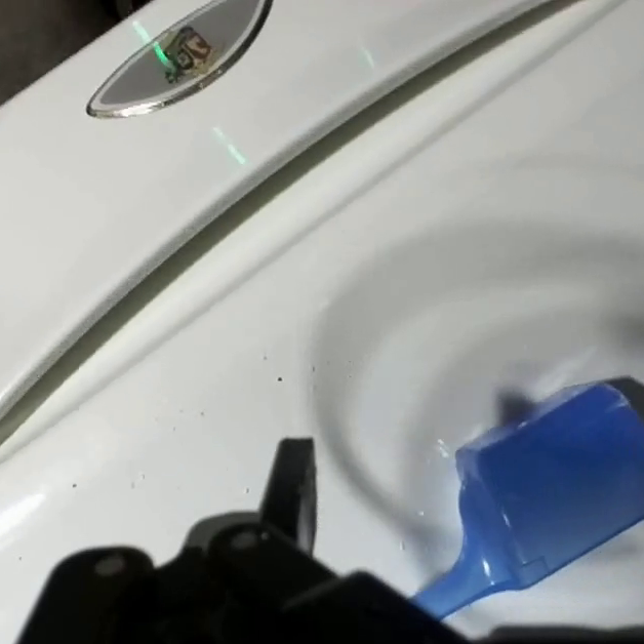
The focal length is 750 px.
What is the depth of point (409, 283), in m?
0.292
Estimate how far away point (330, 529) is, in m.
0.293
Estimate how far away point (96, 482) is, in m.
0.277
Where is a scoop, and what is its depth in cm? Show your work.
Location: (567, 473)
Endpoints: (493, 428), (571, 560)
Size in pixels = √((571 - 493)² + (560 - 428)²) = 153 px
Actual size ≈ 5.2 cm
Distance = focal length · actual size / size in pixels = 750 · 5.2 / 153 = 25.5 cm
